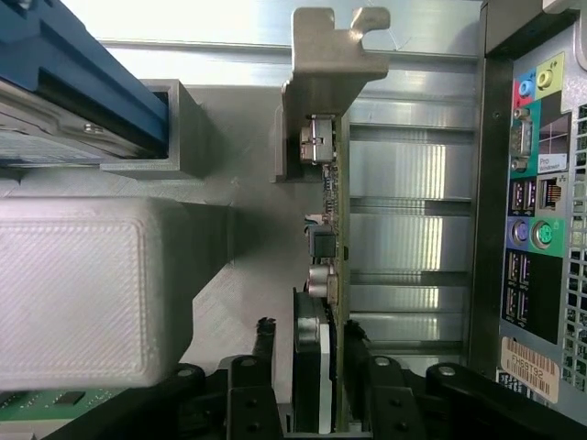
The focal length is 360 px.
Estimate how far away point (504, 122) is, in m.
0.181
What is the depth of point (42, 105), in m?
0.081
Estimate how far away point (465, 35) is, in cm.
19.6
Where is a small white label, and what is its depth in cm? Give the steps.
Location: (533, 368)
Opposite edges: (502, 349), (557, 385)
Size in pixels = √((557 − 502)² + (385 − 349)²) = 66 px
Real size ≈ 3.2 cm
Distance = focal length × real size / size in pixels = 360 × 3.2 / 66 = 17.5 cm
